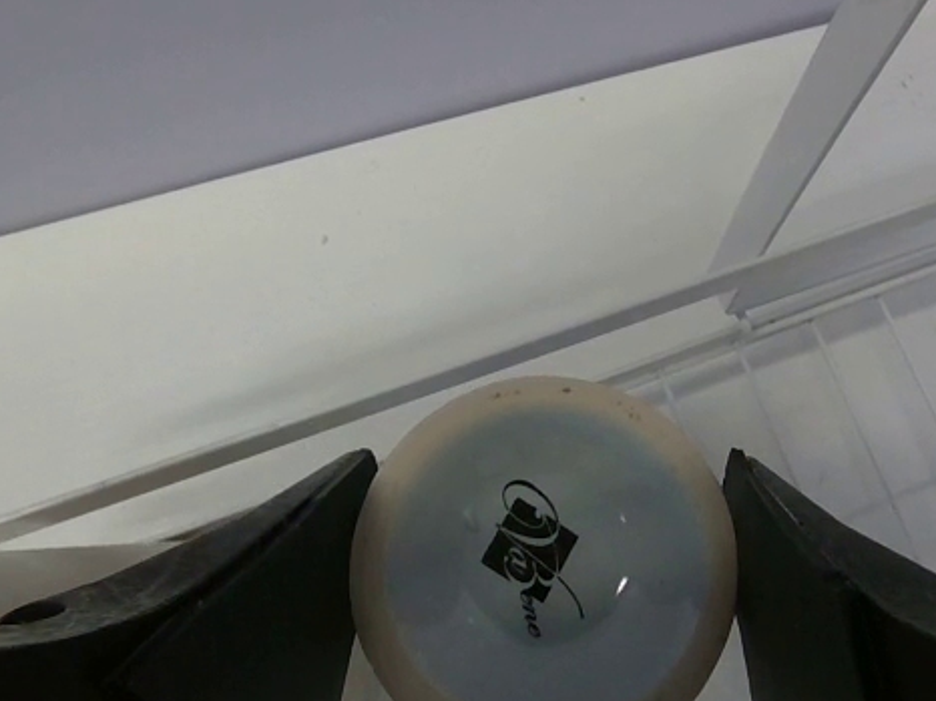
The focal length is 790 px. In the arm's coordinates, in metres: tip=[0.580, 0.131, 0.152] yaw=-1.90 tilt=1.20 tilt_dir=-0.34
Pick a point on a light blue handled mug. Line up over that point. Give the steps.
Light blue handled mug: pixel (545, 555)
Spot straight below the gripper: (548, 477)
Error right in the image: about 0.000 m
Error up in the image: about -0.016 m
Image right, in the arm's axes = (cos(yaw), sin(yaw)) = (cos(-1.90), sin(-1.90)) = (-0.323, -0.946)
Image up, in the arm's axes = (-sin(yaw), cos(yaw)) = (0.946, -0.323)
Move = error right * image right + error up * image up = 0.000 * (-0.323, -0.946) + (-0.016) * (0.946, -0.323) = (-0.015, 0.005) m
New position = tip + move = (0.580, 0.131) + (-0.015, 0.005) = (0.565, 0.136) m
Distance to move = sqrt((-0.015)^2 + 0.005^2) = 0.016 m
Lined up already (within 0.02 m)? 0.016 < 0.02, so yes
